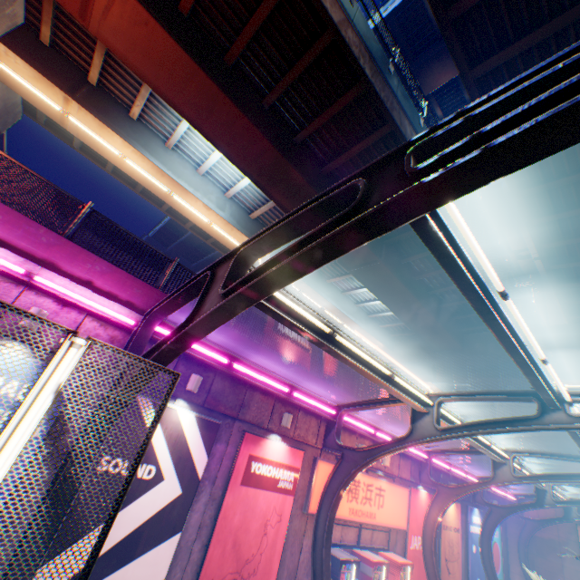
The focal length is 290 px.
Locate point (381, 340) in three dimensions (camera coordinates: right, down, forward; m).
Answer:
(7.43, 4.10, 23.66)

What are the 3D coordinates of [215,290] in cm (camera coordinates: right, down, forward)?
(-116, 1, 449)

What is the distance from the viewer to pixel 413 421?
829cm

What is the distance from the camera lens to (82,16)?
885 cm

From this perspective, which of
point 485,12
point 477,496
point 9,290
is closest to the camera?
point 9,290

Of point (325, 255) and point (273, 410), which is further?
point (273, 410)

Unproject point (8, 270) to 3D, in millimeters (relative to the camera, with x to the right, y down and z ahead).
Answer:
(-5553, -384, 5723)

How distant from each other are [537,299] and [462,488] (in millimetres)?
29992

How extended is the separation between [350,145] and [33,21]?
12.9 m

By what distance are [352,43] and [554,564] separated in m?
32.3

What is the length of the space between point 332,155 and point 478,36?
5.58 metres

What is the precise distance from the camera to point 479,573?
17281mm

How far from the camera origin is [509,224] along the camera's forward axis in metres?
29.0

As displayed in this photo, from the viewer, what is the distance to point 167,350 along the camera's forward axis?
15.0ft

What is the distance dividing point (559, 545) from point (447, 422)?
21499 millimetres

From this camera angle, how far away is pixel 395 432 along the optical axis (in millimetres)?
14258

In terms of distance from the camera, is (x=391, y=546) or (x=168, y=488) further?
(x=391, y=546)

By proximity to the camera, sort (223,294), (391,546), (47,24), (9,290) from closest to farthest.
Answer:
(223,294) < (9,290) < (47,24) < (391,546)

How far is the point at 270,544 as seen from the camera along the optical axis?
849 centimetres

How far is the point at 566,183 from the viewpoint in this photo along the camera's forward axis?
10.5m

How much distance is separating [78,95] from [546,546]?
37606 millimetres

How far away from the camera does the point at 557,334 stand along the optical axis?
17.3 meters

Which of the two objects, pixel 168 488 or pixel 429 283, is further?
pixel 429 283
